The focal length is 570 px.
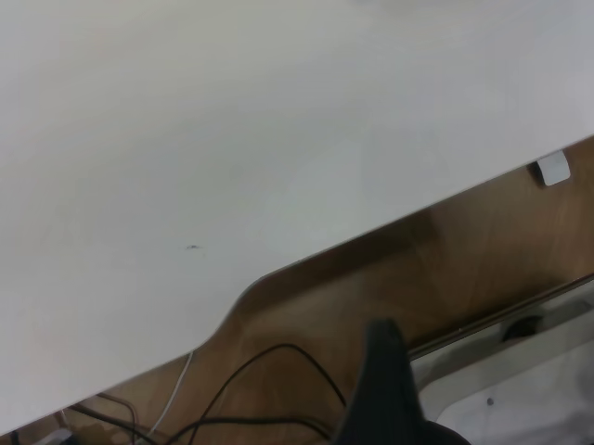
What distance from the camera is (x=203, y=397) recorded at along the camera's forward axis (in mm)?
711

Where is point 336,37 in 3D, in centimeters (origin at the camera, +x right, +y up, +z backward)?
(2.2, 12.9, -38.4)

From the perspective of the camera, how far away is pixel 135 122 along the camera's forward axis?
1.199 feet

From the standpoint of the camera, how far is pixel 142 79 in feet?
1.227

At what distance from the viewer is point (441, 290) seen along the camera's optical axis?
73.8 centimetres

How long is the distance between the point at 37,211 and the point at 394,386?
0.303 metres

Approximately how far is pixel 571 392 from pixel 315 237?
1.500ft

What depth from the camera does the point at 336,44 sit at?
0.383m

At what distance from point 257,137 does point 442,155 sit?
0.392ft

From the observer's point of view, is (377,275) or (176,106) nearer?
(176,106)

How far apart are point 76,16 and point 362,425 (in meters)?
0.374

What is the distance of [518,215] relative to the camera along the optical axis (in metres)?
0.758

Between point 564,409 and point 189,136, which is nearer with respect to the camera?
point 189,136

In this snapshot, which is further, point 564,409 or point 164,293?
point 564,409

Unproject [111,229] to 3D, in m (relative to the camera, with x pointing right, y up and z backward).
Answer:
(-0.114, 0.000, -0.341)

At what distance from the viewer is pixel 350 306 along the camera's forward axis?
2.402 feet

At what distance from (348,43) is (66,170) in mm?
199

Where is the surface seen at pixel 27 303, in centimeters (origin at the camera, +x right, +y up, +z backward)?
(-15.7, -4.2, -32.7)

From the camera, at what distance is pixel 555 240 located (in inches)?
29.66

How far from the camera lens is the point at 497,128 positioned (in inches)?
14.70

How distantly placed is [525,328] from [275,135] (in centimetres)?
49.0
